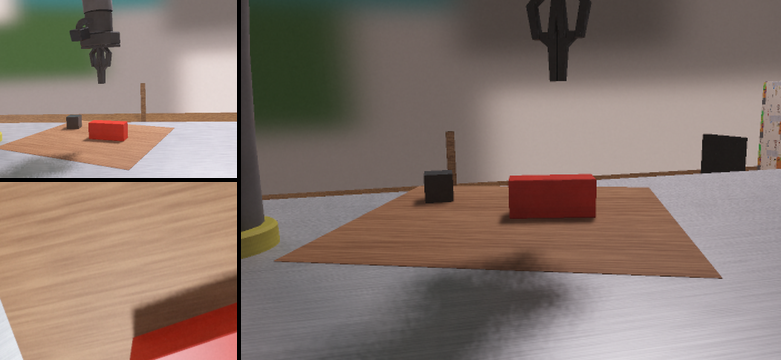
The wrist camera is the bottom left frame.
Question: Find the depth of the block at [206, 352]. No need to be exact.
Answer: 21 centimetres

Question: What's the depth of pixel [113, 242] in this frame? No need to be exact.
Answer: 24 centimetres

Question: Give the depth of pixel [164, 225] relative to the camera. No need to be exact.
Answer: 24 centimetres

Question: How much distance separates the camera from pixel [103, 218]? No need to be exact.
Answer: 24 centimetres

